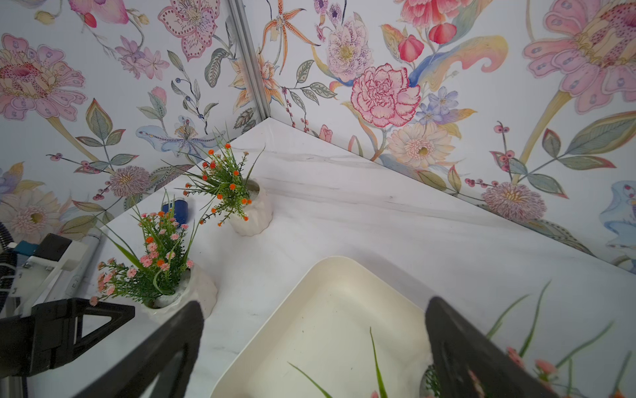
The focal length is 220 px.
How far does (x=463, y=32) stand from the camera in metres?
0.333

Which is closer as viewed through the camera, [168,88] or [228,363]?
[228,363]

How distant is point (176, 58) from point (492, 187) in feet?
2.481

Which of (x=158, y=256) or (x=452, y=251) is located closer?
(x=158, y=256)

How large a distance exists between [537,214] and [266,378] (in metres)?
0.520

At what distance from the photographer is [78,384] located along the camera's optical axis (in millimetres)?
331

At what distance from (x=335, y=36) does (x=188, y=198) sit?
1.630 ft

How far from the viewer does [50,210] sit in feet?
1.617

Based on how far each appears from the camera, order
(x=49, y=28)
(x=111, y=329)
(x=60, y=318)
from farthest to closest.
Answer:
(x=49, y=28), (x=111, y=329), (x=60, y=318)

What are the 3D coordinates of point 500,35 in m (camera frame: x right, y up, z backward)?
(0.264, 0.200, -0.308)

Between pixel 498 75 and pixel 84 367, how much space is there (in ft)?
2.484

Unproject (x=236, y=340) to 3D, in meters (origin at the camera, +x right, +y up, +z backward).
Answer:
(-0.117, -0.217, -0.348)

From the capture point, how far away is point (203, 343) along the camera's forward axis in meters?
0.350

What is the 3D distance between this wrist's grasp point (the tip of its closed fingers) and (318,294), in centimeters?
30.0

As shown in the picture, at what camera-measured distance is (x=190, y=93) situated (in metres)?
0.609

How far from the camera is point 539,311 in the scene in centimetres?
32.5

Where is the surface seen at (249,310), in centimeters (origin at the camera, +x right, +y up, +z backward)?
(-10.4, -18.8, -37.5)

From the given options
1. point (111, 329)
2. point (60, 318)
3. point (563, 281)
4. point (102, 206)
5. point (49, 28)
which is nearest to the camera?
point (60, 318)

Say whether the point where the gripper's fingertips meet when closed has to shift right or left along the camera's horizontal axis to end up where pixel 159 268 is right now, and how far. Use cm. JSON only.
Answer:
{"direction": "left", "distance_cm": 19.7}

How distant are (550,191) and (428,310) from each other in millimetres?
446

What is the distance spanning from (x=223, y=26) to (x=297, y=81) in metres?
0.238

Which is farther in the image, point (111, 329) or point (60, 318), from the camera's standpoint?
point (111, 329)

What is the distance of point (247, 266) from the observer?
16.84 inches

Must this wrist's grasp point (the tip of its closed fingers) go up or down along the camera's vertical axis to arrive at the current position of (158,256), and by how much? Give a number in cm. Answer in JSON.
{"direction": "down", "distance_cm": 3.0}

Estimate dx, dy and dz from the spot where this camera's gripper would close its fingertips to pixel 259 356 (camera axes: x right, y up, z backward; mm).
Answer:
(-71, -163, -213)

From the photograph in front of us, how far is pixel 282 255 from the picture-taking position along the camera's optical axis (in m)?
0.435

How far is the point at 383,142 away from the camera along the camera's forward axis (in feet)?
1.778
